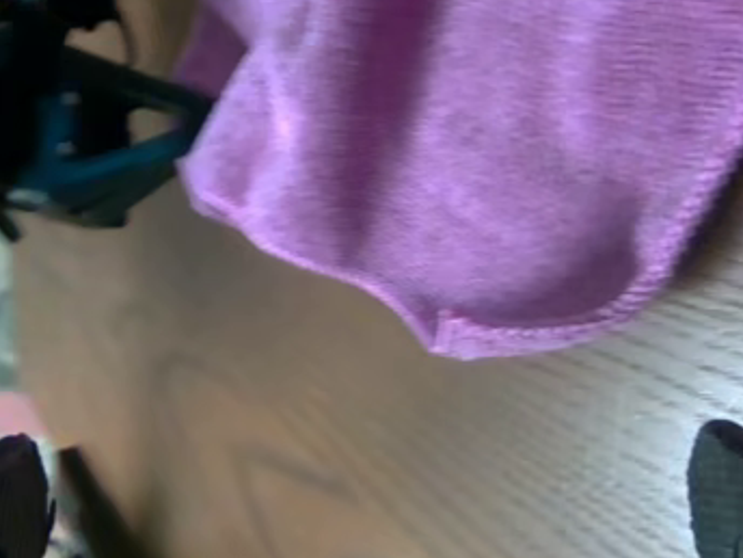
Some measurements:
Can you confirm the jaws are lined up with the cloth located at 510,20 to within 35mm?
No.
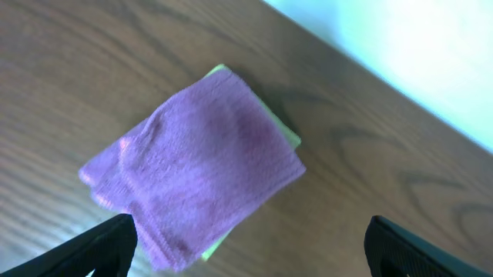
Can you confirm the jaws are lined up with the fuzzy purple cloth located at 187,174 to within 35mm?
No.
